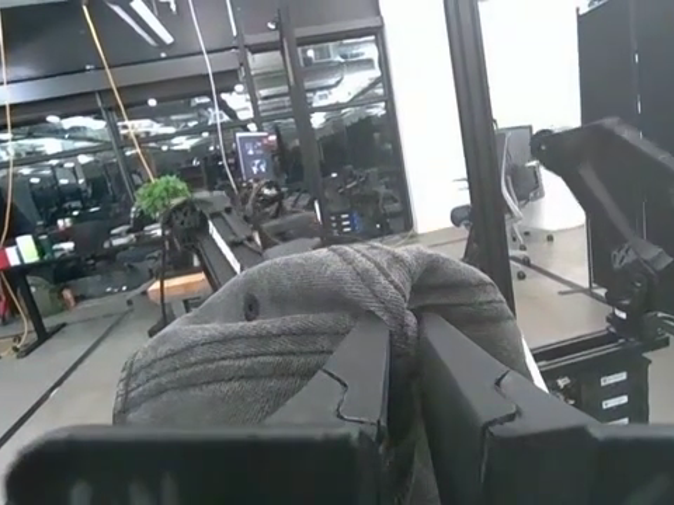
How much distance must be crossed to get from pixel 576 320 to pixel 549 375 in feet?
7.286

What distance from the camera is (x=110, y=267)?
4.820 meters

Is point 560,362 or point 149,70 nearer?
point 560,362

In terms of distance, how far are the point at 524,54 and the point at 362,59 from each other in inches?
59.65

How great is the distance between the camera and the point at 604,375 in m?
0.695

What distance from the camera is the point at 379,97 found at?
4494mm

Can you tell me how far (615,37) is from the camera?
237.1 centimetres

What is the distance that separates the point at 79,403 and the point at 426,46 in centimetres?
396.4

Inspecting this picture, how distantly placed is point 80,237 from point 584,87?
419.9cm

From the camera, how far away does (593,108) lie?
8.815 ft

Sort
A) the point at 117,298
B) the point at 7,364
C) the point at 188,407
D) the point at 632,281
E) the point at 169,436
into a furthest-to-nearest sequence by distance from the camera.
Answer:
the point at 117,298, the point at 7,364, the point at 632,281, the point at 188,407, the point at 169,436

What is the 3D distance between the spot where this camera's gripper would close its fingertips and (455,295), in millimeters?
17

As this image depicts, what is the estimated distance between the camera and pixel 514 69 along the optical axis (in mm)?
3734

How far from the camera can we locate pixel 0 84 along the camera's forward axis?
13.560 ft

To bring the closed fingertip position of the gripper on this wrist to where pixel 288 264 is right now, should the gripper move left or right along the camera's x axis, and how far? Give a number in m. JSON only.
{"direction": "left", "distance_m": 0.028}

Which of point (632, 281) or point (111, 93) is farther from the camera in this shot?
point (111, 93)

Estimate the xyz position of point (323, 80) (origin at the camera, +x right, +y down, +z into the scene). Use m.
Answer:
(-0.120, -1.654, 4.397)

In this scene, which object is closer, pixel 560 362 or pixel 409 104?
pixel 560 362

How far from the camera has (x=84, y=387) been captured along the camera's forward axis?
308.0 cm

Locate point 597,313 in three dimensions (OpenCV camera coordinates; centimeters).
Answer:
(158.3, 37.1, 265.7)

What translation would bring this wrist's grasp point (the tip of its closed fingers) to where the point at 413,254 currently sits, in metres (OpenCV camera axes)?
(0.003, -0.020, 0.003)

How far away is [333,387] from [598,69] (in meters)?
3.108

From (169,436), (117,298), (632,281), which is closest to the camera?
(169,436)

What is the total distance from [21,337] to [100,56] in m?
2.691

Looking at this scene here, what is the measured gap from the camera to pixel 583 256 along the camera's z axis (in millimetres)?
3520

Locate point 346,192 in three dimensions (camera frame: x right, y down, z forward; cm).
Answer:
(5.3, -31.7, 243.1)

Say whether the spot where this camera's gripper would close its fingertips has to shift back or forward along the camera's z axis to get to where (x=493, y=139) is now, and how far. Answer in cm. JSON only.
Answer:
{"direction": "forward", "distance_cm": 50.1}
